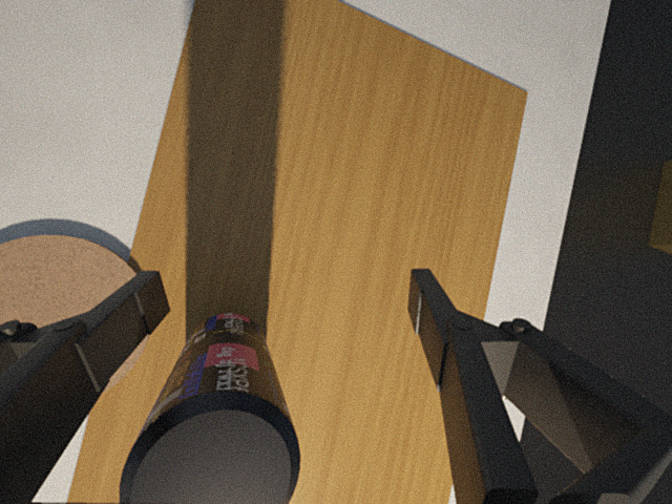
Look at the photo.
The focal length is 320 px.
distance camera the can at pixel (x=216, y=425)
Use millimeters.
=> 97
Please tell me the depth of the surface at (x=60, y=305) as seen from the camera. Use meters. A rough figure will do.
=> 0.19
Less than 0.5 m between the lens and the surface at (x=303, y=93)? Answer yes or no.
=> yes
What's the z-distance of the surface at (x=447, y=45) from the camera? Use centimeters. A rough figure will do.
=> 28
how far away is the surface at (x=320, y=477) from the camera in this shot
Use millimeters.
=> 246
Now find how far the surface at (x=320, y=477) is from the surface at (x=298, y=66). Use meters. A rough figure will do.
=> 0.31
